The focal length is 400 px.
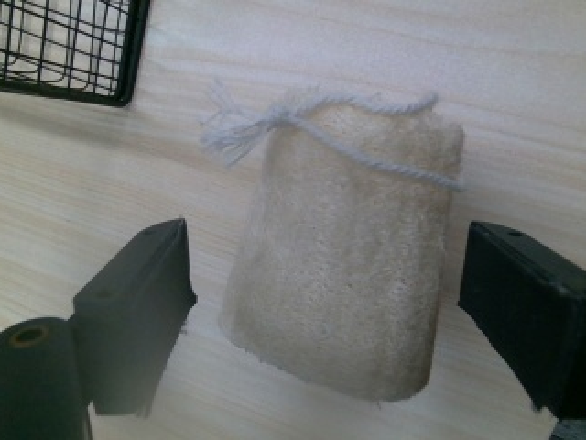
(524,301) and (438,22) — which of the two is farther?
(438,22)

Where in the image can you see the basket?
(41, 83)

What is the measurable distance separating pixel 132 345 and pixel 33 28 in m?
0.178

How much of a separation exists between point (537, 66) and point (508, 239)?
0.277 ft

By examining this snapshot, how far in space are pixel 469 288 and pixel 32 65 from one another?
20.5 centimetres

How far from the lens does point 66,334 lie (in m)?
0.063

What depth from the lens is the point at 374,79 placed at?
0.149 metres

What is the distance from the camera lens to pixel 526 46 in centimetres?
13.6

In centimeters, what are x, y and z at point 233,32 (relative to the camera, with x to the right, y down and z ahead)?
(-2.4, -7.5, 15.9)

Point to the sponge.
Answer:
(347, 266)

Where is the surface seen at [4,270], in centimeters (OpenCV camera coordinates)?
(-15.1, 2.6, 20.6)

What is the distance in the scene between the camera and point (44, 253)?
7.78 inches

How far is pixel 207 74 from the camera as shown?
0.164m

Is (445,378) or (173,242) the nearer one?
(173,242)

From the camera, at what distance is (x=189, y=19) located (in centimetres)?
16.2

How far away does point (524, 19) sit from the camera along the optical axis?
135mm

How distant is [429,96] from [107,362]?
13.0 cm

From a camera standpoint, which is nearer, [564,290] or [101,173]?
[564,290]

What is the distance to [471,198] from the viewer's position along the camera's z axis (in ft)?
0.484
